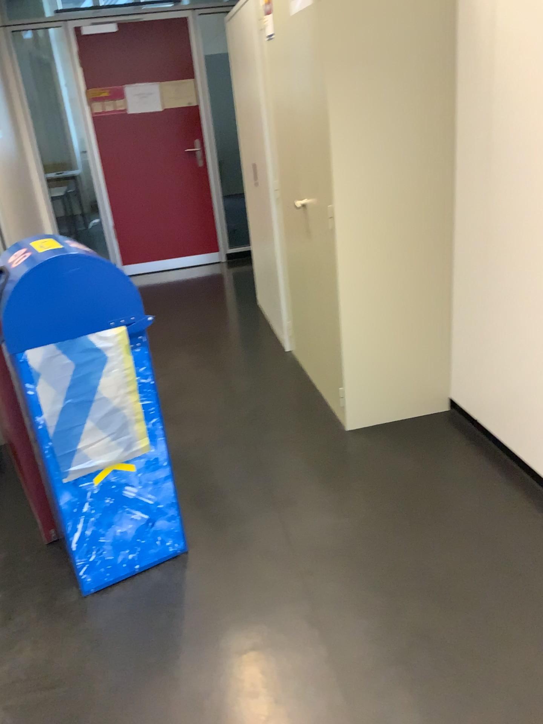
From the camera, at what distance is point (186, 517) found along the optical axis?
2.25 metres

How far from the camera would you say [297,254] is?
309 centimetres

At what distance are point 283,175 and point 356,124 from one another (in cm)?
86

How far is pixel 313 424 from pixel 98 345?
134 centimetres

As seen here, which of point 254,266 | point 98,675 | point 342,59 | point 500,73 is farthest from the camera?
point 254,266

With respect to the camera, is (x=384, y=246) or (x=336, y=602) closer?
(x=336, y=602)

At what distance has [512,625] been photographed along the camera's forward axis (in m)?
1.66

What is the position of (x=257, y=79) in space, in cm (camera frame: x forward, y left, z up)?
(320, 7, 146)

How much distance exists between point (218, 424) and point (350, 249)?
1.06 m

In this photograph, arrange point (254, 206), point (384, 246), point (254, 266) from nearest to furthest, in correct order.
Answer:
1. point (384, 246)
2. point (254, 206)
3. point (254, 266)

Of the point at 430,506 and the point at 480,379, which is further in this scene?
the point at 480,379

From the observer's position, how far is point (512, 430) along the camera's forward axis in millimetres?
2260

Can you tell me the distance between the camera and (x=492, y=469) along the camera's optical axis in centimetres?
234

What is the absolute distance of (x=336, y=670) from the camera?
159cm

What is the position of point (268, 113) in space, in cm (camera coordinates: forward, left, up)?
(305, 1, 122)

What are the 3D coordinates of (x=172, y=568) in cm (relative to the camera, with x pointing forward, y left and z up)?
(201, 33, -72)

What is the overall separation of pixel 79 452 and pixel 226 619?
66cm

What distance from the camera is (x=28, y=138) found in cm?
450

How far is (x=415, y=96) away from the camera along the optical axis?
224 centimetres

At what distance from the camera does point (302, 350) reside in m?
3.30

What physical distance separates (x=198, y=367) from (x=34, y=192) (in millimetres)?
2067

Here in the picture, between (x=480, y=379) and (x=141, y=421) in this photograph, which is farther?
(x=480, y=379)

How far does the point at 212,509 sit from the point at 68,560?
0.54 m
